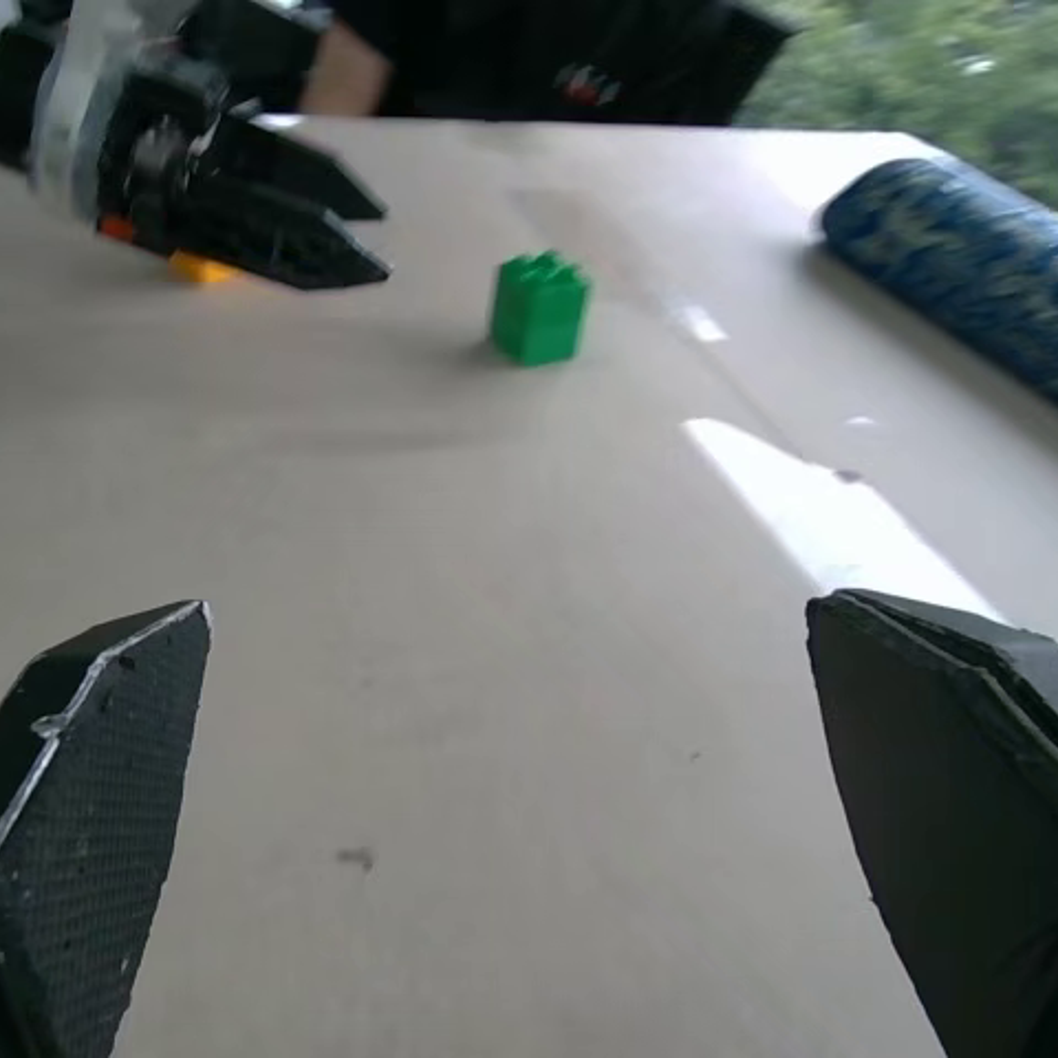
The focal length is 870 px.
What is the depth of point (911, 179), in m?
0.461
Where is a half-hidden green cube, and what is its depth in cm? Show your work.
Pixel: (541, 298)
Edges: (529, 364), (549, 253)
Size in pixels = √((549 - 529)² + (364 - 253)²) = 113 px
Actual size ≈ 4.6 cm
Depth = focal length · actual size / size in pixels = 870 · 4.6 / 113 = 35.4 cm
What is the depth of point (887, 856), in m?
0.082
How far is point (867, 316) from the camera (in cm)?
44.1
